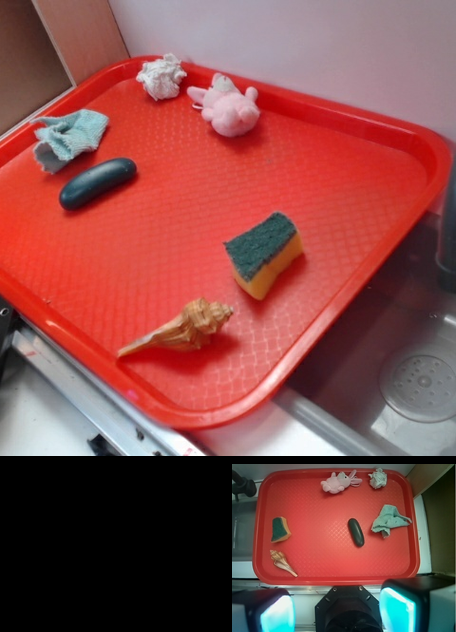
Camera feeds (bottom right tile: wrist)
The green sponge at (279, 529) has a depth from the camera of 294 mm.
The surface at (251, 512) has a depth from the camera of 327 mm.
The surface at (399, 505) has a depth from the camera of 328 mm.
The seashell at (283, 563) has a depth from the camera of 290 mm.
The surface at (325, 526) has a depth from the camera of 317 mm.
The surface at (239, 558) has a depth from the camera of 317 mm.
